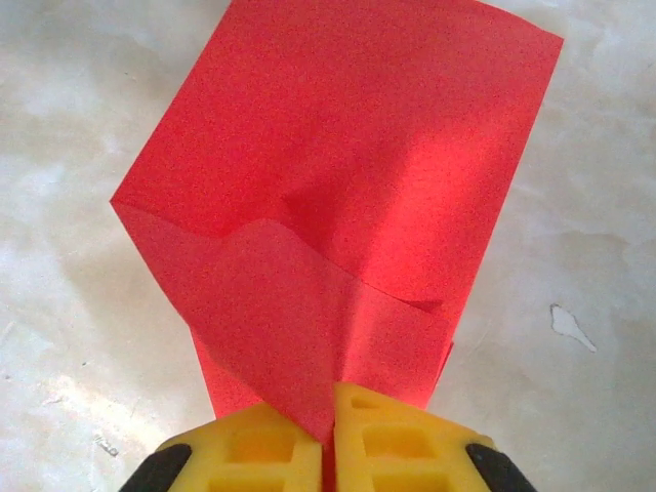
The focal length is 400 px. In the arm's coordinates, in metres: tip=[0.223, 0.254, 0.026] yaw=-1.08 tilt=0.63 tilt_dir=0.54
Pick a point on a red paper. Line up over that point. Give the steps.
Red paper: at (309, 202)
Where the gripper would land: (332, 389)
Error right in the picture ≈ -0.007 m
Error up in the picture ≈ 0.053 m
Picture right, in the arm's axes = (cos(yaw), sin(yaw)) = (cos(-1.08), sin(-1.08)) = (0.471, -0.882)
Picture up, in the arm's axes = (-sin(yaw), cos(yaw)) = (0.882, 0.471)
Move = error right · picture right + error up · picture up = -0.007 · (0.471, -0.882) + 0.053 · (0.882, 0.471) = (0.043, 0.031) m
Goal = tip + move = (0.223, 0.254) + (0.043, 0.031) = (0.266, 0.285) m
Distance to move = √(0.043² + 0.031²) = 0.053 m
Lined up already (within 0.02 m)? 0.053 ≥ 0.02, so no
